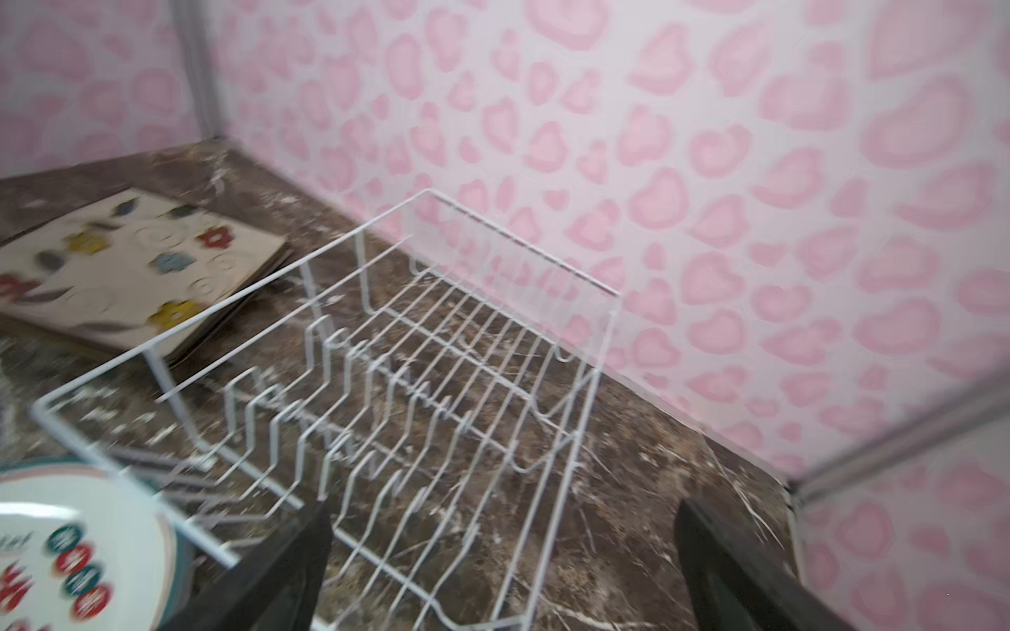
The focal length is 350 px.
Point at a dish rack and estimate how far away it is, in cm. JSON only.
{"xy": [405, 399], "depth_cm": 42.5}
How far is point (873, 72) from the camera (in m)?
0.33
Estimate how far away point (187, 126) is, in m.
0.67
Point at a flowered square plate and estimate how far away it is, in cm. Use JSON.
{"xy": [138, 259], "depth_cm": 40.0}
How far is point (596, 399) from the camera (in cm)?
52.1
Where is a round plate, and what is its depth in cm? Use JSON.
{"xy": [96, 559], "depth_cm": 25.0}
